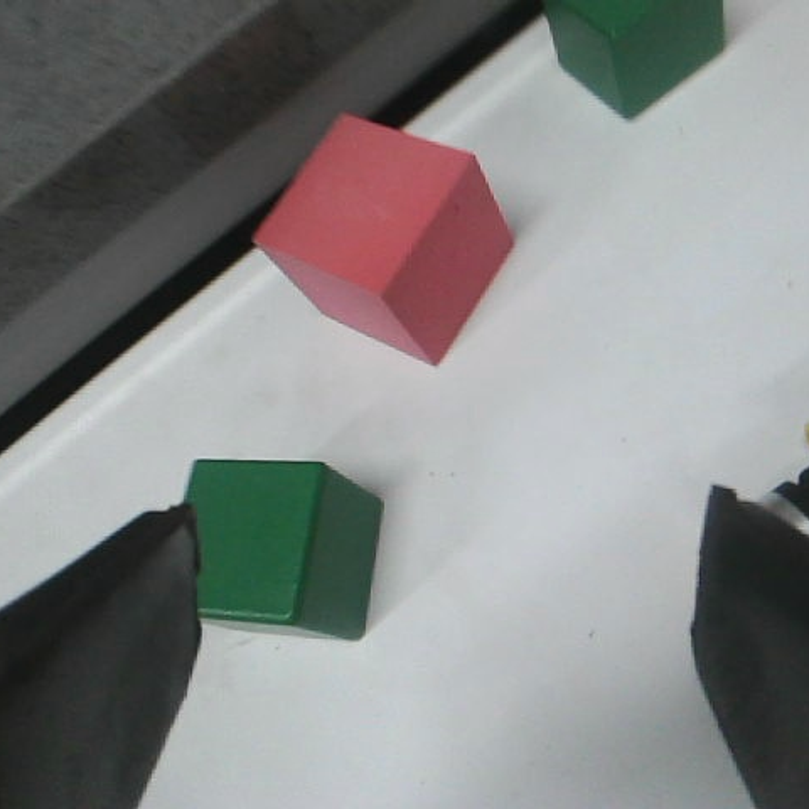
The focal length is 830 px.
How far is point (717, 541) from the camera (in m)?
0.106
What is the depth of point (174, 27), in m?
0.285
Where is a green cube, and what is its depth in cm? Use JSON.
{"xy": [280, 548], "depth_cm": 24.2}
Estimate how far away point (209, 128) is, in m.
0.305
